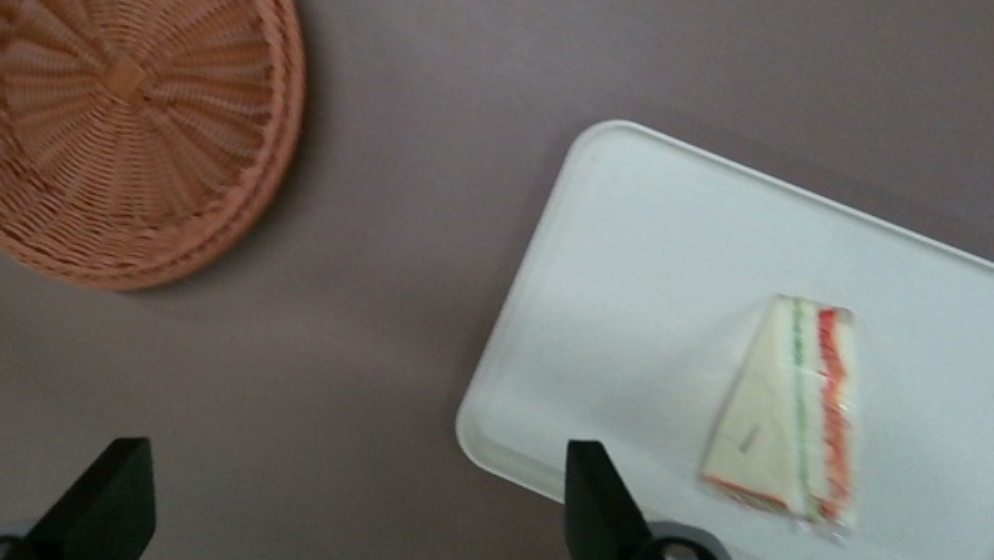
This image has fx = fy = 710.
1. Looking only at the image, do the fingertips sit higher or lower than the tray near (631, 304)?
lower
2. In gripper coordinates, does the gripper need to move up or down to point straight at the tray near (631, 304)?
down
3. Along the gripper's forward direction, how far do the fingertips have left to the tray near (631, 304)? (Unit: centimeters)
31.9
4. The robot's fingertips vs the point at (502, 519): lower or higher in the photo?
higher
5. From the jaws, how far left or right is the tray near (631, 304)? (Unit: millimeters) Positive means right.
163
